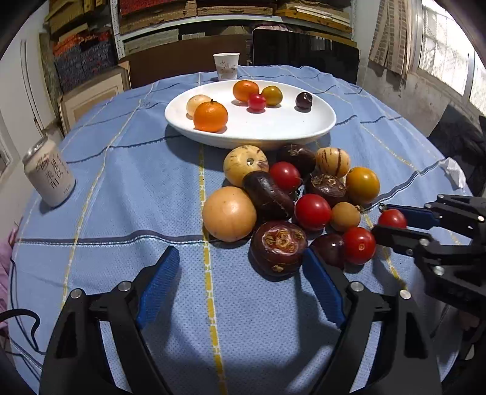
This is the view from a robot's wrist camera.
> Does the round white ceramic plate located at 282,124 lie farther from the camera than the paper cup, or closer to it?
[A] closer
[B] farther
[A]
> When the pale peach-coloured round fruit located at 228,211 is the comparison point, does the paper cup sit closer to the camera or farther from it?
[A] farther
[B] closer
[A]
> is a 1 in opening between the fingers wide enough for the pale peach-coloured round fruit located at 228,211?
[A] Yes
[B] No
[B]
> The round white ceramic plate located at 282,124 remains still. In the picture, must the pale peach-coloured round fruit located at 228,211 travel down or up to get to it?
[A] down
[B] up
[B]
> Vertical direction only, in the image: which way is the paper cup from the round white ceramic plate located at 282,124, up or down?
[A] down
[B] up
[B]
